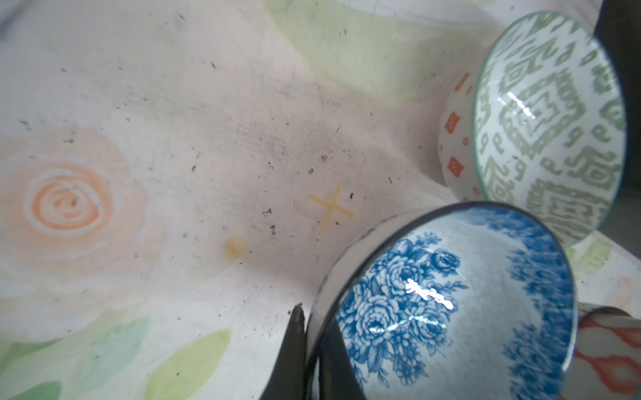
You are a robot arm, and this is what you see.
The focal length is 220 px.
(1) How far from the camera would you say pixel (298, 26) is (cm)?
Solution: Its depth is about 14.0cm.
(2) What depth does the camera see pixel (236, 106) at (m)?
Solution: Depth: 0.131m.
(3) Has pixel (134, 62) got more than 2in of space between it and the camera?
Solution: Yes.
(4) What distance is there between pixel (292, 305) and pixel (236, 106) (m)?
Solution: Around 0.118m, point to point.
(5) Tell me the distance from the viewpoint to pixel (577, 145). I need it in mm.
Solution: Roughly 150mm.
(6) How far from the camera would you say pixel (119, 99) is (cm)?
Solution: The camera is 11.6cm from pixel (119, 99).
